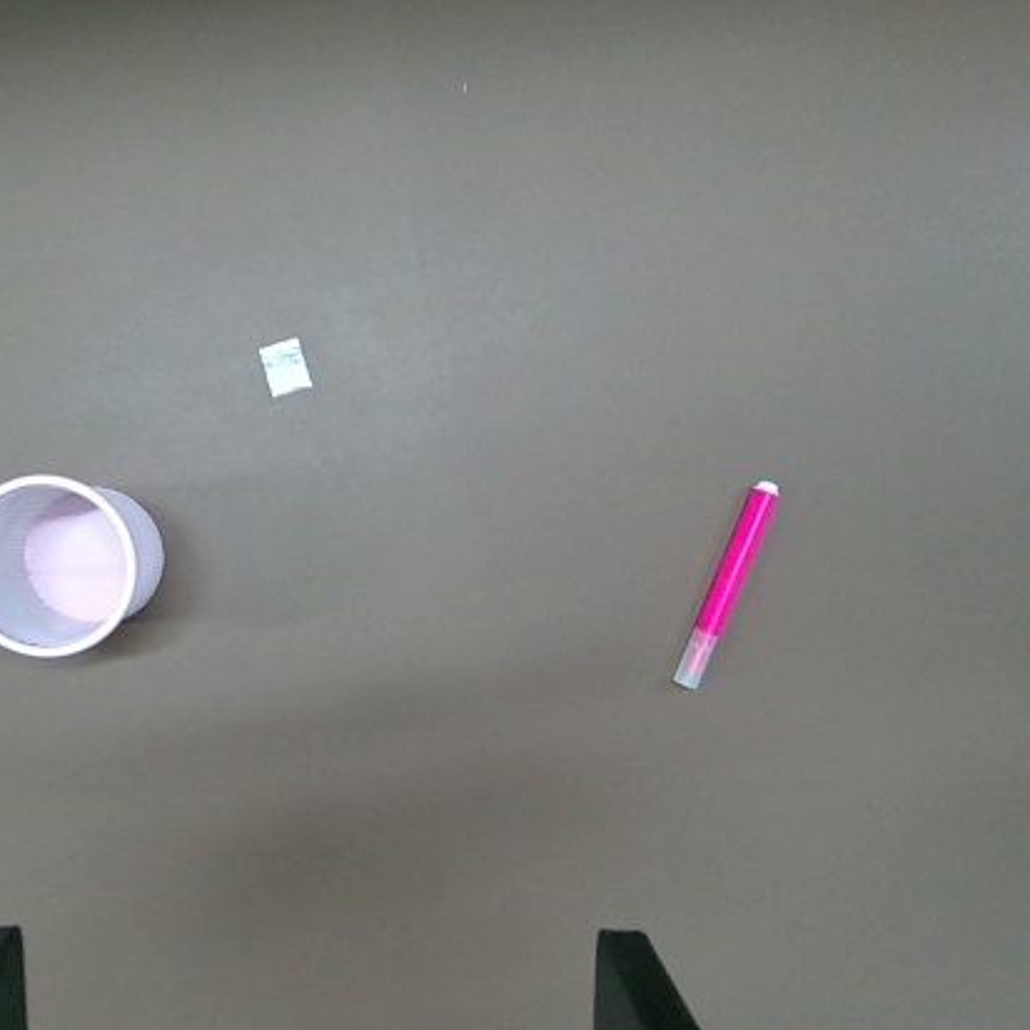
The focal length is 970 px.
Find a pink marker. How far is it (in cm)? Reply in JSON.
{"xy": [761, 500], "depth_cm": 56.7}
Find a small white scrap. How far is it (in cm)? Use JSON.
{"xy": [280, 357], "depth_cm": 55.8}
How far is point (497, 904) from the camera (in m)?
0.596
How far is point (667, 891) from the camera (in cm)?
59.9
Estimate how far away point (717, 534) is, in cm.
57.8
